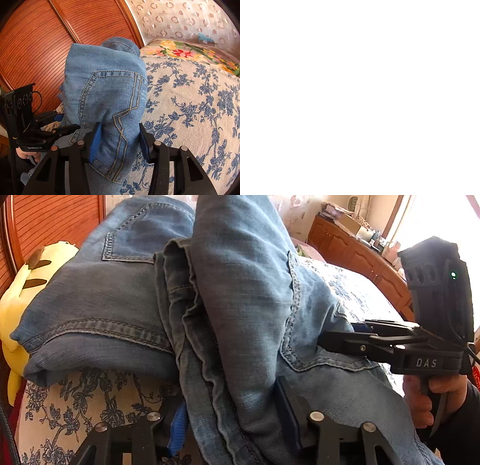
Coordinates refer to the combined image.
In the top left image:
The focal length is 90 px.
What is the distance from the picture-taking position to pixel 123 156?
0.089 meters

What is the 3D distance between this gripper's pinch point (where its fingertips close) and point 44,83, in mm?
710

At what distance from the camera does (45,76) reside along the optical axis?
0.511 meters

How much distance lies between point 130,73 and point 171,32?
1.866 meters

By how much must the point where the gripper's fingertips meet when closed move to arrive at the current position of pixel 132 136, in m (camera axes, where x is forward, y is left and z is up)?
(-0.034, -0.013, 0.001)

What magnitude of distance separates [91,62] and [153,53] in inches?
31.15

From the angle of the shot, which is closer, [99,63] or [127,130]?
[127,130]

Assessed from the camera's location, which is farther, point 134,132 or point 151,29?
point 151,29

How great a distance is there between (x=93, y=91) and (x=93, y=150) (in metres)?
0.083

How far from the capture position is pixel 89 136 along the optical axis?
81 millimetres

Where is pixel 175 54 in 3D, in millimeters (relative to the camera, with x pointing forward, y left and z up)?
(648, -511, 437)

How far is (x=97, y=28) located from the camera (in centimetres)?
61.0

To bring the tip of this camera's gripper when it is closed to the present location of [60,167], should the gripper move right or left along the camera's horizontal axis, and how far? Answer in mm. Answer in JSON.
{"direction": "left", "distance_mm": 46}

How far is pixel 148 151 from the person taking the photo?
0.215 feet

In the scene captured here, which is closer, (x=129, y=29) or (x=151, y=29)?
(x=129, y=29)

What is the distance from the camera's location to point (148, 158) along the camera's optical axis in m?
0.062

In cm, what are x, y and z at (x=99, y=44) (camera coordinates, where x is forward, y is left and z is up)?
(68.8, 17.9, 51.3)

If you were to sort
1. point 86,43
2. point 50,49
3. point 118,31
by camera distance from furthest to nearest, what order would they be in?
point 118,31, point 86,43, point 50,49

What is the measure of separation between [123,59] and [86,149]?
0.125m

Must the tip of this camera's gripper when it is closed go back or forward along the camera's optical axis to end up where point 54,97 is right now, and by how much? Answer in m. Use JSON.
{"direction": "forward", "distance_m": 0.486}

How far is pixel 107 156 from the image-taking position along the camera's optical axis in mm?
88

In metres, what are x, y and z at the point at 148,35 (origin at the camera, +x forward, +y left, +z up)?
(1.521, -0.603, 1.424)

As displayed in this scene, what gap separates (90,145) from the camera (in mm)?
69

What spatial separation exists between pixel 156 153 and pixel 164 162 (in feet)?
0.046

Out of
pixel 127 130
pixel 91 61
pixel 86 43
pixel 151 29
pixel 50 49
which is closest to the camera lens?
pixel 127 130

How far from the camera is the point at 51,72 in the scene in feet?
1.749

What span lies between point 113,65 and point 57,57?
0.672 m
